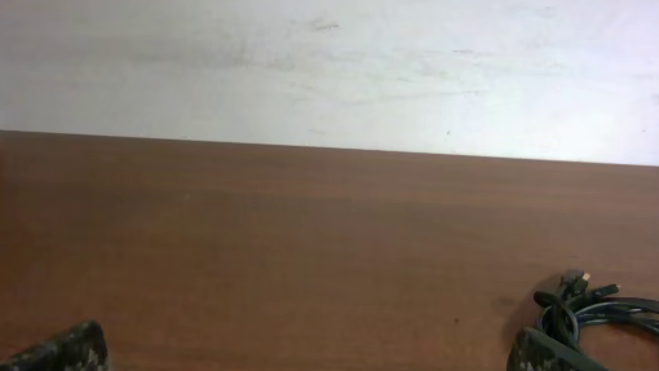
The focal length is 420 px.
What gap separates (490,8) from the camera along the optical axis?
1.729ft

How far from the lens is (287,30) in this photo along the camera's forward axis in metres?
0.554

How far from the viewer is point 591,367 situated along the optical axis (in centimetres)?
7.3

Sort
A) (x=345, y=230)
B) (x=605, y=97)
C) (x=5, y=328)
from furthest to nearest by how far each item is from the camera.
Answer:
(x=605, y=97)
(x=345, y=230)
(x=5, y=328)

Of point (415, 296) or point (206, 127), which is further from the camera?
point (206, 127)

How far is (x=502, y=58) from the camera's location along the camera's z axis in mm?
555

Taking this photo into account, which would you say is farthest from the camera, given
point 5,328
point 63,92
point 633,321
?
point 63,92

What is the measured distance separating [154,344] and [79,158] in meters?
0.375

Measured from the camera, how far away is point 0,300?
331 mm

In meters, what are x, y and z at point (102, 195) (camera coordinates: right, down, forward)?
(-0.266, 0.012, 0.480)

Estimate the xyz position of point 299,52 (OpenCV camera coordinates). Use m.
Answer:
(-0.041, -0.178, 0.567)

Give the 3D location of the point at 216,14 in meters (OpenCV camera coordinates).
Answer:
(-0.149, -0.223, 0.550)

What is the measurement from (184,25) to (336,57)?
208 mm

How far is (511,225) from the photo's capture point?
45.6 cm

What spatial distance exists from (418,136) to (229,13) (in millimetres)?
307

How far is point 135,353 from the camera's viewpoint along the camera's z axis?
29.1cm

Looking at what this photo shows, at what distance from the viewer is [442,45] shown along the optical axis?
0.552m

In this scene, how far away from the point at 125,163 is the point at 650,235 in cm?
62.9

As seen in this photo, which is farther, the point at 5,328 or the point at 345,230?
the point at 345,230

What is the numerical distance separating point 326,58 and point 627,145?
438mm

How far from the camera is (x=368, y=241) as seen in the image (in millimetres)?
422

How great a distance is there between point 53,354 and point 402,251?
1.175 ft
